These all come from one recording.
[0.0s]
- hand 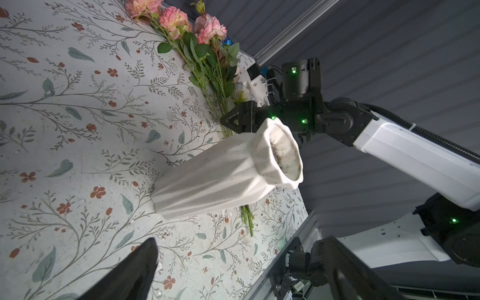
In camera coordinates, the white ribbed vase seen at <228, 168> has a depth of seven inches.
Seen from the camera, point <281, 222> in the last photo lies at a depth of twenty-two inches.
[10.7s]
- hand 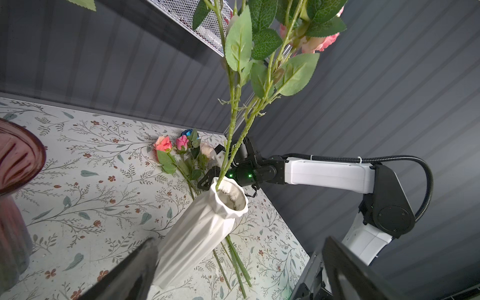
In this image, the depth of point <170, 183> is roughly twenty inches.
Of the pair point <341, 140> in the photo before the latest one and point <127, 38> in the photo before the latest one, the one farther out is point <127, 38> in the photo before the latest one.
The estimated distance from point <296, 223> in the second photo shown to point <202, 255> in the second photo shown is twenty-five inches.
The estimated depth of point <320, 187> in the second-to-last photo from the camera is twenty-nine inches.
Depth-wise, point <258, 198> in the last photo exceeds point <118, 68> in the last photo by ten inches.
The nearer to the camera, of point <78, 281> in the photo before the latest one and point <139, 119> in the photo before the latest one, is point <78, 281> in the photo before the latest one.
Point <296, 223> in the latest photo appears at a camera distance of thirty-two inches.
